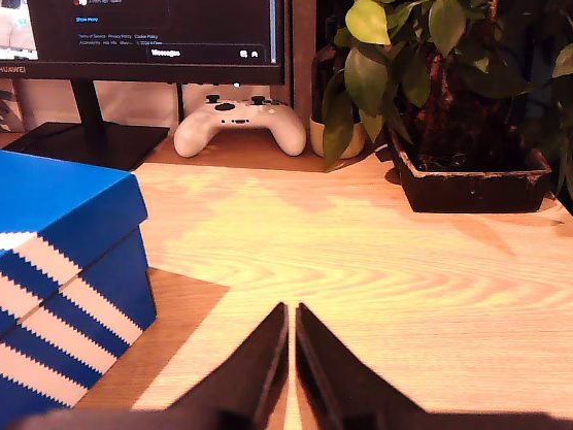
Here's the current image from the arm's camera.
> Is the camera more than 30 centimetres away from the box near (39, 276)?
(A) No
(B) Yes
(A)
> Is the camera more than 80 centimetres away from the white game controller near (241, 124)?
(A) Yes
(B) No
(B)
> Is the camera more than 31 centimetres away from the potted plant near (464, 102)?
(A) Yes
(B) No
(A)
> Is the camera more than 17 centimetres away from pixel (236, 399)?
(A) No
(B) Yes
(A)
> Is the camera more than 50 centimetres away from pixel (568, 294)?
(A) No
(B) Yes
(A)
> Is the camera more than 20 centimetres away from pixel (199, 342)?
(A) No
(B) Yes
(B)
